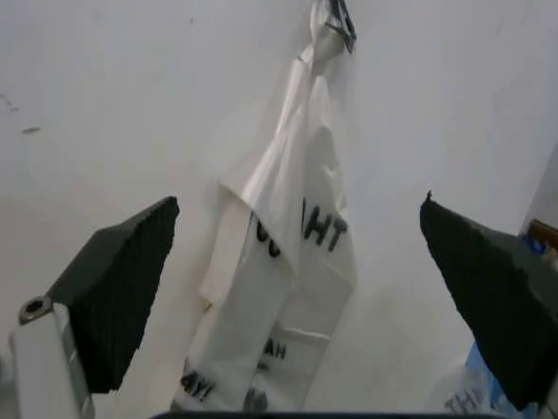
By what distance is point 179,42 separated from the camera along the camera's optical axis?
281 millimetres

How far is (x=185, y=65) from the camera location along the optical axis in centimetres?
28.8

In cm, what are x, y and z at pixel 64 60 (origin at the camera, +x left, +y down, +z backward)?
(17.9, -9.3, -25.0)

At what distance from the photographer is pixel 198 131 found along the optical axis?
307 millimetres

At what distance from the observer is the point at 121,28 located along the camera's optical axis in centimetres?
26.1

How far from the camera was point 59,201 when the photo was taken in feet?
0.897

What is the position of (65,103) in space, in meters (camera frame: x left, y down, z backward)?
(0.183, -0.068, -0.257)

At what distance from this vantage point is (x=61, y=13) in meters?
0.242

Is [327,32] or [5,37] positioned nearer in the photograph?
[5,37]

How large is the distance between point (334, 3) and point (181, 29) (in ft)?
0.518

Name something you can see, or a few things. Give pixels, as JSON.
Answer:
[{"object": "narrower clear bag", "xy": [292, 254]}]

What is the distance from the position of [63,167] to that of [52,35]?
0.269 feet

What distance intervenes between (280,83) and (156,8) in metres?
0.129

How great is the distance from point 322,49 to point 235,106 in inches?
3.97

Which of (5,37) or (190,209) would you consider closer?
(5,37)

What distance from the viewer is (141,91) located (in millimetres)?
279

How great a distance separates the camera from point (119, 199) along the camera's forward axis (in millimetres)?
293
